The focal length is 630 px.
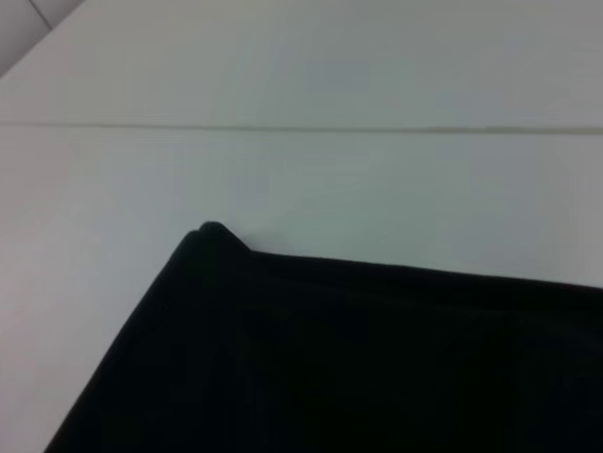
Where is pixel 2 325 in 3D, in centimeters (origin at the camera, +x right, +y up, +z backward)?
(-18.2, -6.0, -39.0)

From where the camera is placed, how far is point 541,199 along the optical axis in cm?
29.5

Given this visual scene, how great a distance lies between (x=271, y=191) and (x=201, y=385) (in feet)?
0.45

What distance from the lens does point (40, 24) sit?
78.2cm

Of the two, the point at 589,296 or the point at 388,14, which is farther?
the point at 388,14

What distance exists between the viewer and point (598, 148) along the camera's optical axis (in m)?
0.30

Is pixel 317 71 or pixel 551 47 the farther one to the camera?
pixel 317 71

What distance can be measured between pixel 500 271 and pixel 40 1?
2.316 feet

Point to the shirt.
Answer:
(335, 373)

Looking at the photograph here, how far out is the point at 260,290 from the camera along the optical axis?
0.31 meters

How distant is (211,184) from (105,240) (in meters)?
0.08

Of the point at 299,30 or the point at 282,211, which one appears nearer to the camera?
the point at 282,211

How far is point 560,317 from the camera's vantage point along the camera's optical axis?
9.65 inches

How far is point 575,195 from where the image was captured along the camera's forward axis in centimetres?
28.9

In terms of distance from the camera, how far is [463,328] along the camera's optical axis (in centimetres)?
25.7

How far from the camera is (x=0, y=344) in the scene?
0.38 metres

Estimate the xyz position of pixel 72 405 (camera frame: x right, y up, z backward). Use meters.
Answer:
(-0.114, -0.089, -0.319)

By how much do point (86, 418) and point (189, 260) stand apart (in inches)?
3.61
